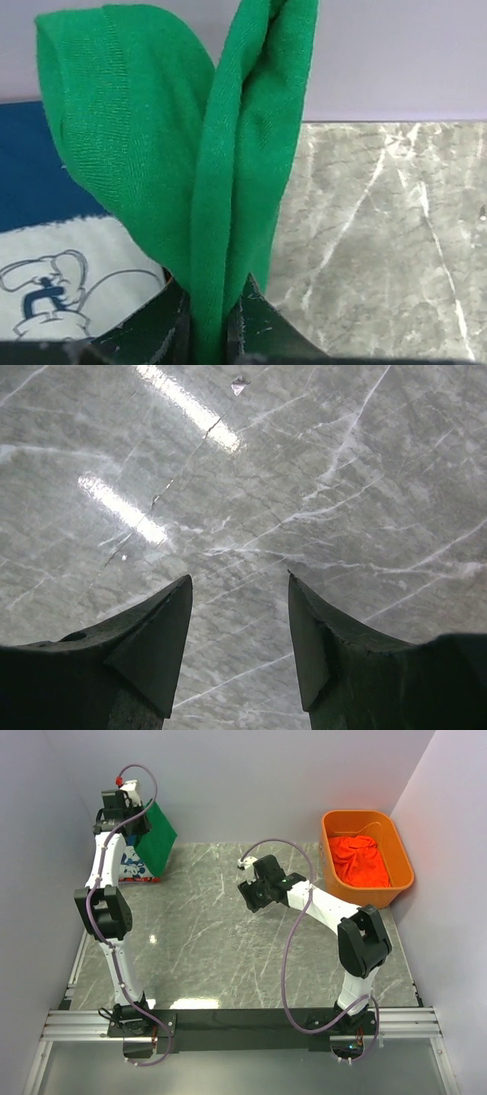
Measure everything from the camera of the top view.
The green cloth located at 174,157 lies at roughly 13 centimetres from the camera.
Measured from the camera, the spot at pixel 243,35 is 12 centimetres away.
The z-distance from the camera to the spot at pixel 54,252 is 27 centimetres.
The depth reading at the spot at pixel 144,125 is 13 centimetres.
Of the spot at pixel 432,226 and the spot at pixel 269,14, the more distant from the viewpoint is the spot at pixel 432,226.
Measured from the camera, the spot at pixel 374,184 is 40 centimetres away.
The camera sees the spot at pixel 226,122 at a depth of 11 centimetres.
